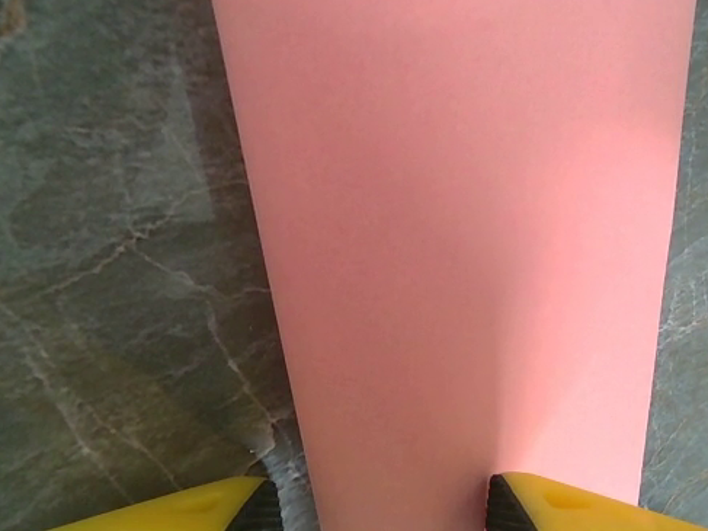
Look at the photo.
the surface at (x=48, y=90) range from camera (millimeters): 62
camera depth of the surface at (x=365, y=57) (millimeters): 65
the surface at (x=119, y=10) z-depth (millimeters): 63
the surface at (x=119, y=10) to the surface at (x=332, y=396) dist (millimeters): 55
viewer distance to the surface at (x=361, y=461) (millimeters): 86
sensor-to-surface at (x=409, y=147) distance (millimeters): 71
